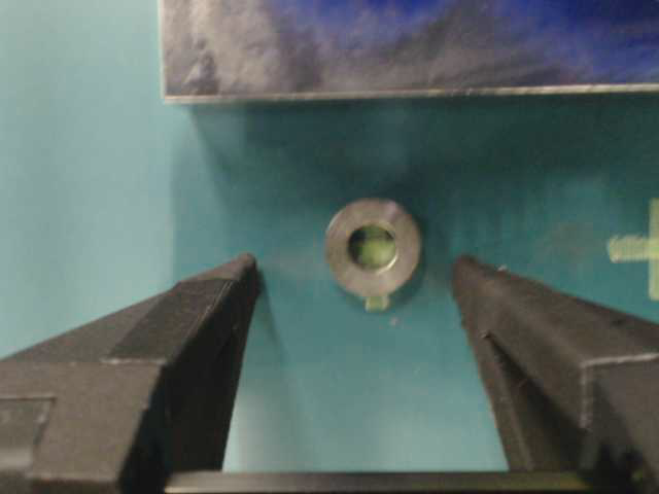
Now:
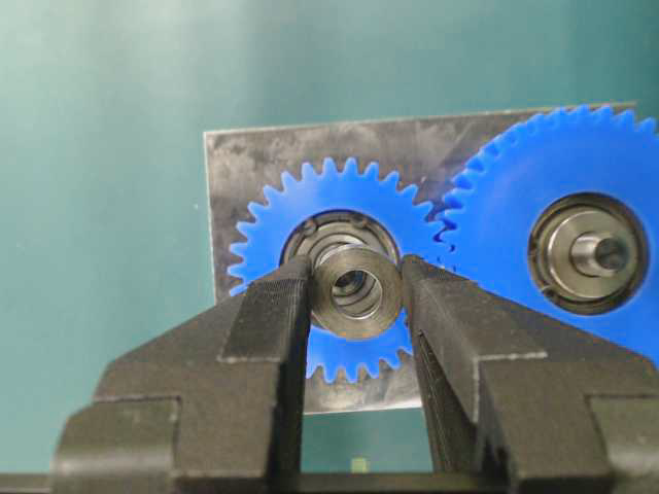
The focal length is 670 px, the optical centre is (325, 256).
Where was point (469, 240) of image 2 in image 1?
out of view
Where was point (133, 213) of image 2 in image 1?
out of view
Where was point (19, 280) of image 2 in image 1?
out of view
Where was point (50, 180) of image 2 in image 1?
out of view
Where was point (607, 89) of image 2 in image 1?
out of view
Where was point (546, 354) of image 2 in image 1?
on the gripper
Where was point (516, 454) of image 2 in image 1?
on the gripper
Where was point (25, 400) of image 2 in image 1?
out of view
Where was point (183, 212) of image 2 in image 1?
out of view
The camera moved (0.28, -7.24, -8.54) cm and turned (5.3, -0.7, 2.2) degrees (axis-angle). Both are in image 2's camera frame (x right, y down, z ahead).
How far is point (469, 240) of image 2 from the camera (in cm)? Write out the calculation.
Match in image 1: out of view, so can't triangulate
Depth by eye ≈ 18.2 cm
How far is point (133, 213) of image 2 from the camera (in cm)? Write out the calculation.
Match in image 1: out of view, so can't triangulate
Depth by eye ≈ 24.7 cm
